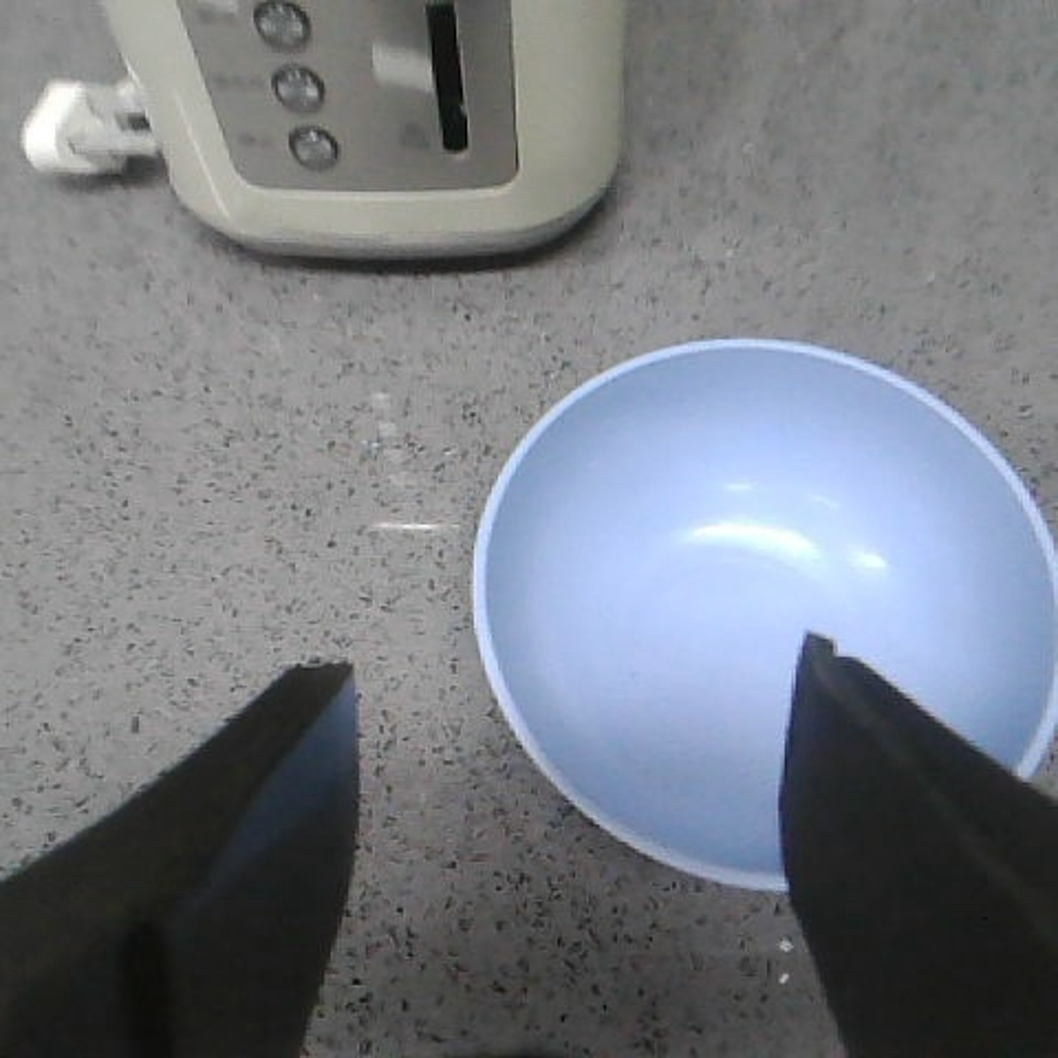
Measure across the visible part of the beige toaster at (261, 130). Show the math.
True span ≈ 19.9 cm
Edge pixels: (25, 130), (622, 130)
Apparent span = 622 - 25 = 597 px
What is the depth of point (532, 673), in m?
0.260
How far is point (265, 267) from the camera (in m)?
0.368
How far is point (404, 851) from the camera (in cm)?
27.0
